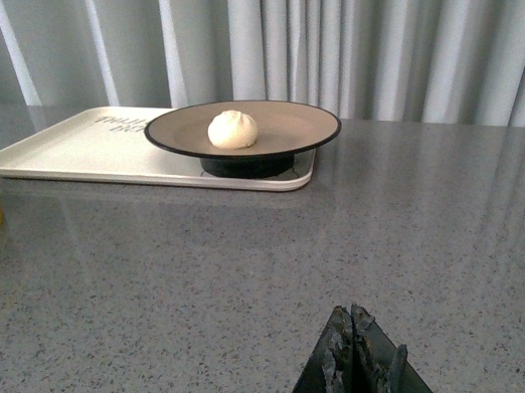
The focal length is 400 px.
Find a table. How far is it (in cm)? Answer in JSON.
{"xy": [468, 282], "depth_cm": 30.1}
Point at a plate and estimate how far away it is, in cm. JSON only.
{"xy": [287, 122], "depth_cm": 54.2}
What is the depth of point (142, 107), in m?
0.729
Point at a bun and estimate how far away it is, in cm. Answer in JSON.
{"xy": [232, 129], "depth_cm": 46.7}
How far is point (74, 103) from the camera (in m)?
0.756
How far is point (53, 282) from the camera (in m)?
0.294
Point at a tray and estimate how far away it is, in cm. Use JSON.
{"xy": [65, 147], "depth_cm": 54.9}
